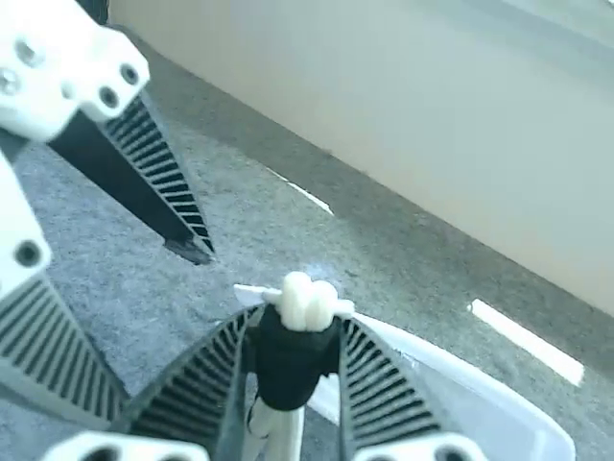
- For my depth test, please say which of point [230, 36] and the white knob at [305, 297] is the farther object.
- Point [230, 36].
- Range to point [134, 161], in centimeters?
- About 13.1 cm.
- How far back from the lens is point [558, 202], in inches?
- About 18.8 in.
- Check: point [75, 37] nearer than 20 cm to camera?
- Yes.
